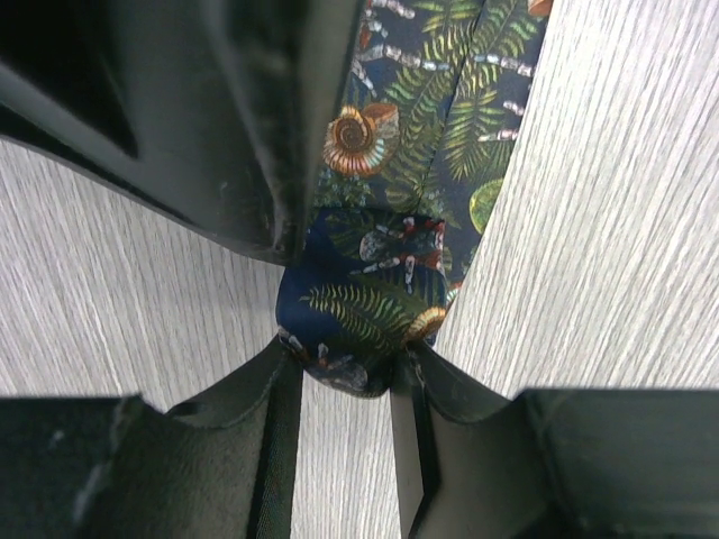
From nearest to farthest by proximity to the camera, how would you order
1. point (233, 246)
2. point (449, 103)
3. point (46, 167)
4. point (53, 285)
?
point (233, 246) → point (449, 103) → point (46, 167) → point (53, 285)

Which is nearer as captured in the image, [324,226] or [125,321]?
[324,226]

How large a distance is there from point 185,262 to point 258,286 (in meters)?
0.025

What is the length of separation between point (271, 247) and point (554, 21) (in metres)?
0.091

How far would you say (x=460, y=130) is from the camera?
114mm

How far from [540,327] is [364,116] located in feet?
0.315

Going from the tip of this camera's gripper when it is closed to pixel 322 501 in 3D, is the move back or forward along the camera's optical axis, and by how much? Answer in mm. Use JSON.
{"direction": "forward", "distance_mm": 62}

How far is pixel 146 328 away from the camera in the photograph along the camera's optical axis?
16.2 cm

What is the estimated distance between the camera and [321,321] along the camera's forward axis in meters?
0.104

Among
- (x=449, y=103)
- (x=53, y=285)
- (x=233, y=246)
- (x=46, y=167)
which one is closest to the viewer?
(x=233, y=246)

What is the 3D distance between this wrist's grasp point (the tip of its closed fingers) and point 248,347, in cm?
4.2

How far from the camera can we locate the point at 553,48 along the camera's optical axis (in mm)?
110

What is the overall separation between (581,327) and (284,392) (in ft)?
0.376

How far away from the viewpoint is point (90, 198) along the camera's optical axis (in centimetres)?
13.6

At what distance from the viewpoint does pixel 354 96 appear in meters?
0.110

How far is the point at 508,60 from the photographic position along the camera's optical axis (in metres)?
0.107

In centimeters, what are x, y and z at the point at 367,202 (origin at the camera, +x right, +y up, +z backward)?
(0.2, 1.9, -12.2)

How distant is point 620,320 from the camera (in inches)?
5.96

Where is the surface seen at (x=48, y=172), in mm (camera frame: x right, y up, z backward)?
(-95, 30, -132)

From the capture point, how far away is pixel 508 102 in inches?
4.43

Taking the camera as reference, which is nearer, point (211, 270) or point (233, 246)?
point (233, 246)

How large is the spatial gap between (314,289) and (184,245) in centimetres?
6.1

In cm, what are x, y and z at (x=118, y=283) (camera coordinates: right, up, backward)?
(-8.4, -0.4, -15.2)

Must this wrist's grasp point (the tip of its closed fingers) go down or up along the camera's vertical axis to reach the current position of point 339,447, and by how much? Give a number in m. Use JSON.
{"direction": "down", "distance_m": 0.058}

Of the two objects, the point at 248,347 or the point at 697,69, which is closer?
the point at 697,69

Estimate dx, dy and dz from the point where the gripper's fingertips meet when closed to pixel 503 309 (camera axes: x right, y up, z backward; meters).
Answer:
(0.053, 0.005, -0.002)

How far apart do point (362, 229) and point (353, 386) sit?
4.0 cm
